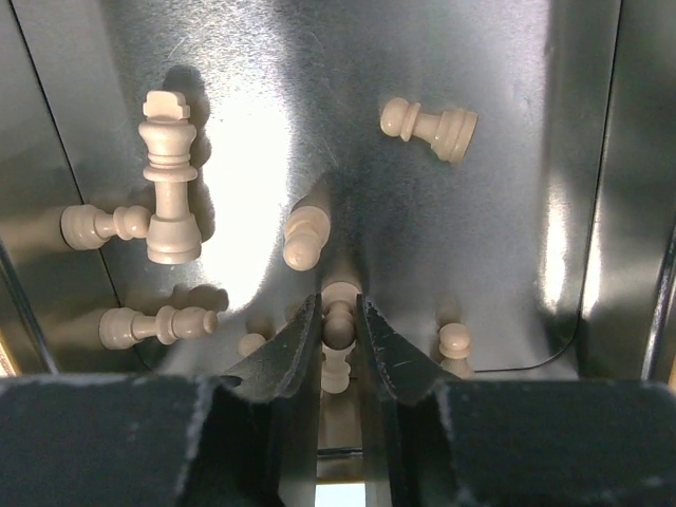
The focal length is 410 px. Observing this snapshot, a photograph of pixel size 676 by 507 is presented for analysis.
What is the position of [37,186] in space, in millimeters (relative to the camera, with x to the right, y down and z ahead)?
(-96, -22, 128)

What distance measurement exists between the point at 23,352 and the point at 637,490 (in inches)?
5.66

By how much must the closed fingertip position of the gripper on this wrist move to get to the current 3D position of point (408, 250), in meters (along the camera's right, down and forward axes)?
(0.025, -0.019, 0.003)

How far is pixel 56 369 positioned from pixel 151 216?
57mm

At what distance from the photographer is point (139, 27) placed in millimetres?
126

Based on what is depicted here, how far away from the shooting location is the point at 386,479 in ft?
0.210

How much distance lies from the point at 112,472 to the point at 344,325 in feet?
0.348

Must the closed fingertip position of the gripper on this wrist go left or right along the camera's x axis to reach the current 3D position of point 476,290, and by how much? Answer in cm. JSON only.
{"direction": "right", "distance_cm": 5.2}

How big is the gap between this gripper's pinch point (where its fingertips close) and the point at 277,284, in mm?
27

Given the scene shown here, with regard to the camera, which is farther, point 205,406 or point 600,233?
point 600,233

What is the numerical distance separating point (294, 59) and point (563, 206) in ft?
0.335

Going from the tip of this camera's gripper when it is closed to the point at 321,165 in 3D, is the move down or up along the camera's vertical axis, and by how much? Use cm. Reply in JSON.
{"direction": "up", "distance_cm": 4.8}

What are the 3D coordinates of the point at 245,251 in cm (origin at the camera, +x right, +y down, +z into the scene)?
(-3.6, -0.1, 15.5)

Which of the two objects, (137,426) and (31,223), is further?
(31,223)

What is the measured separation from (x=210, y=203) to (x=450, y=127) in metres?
0.085

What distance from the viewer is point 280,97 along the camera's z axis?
0.134 metres

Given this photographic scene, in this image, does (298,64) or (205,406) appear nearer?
(205,406)

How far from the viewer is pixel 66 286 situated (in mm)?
137

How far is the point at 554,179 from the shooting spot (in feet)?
0.452

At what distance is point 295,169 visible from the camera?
5.62 inches

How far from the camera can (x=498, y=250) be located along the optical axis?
15.0 centimetres

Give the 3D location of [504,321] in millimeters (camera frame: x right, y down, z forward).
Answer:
(63, 26, 160)

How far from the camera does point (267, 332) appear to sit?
168mm

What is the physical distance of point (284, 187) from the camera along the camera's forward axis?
145mm

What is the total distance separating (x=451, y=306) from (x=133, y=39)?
142mm
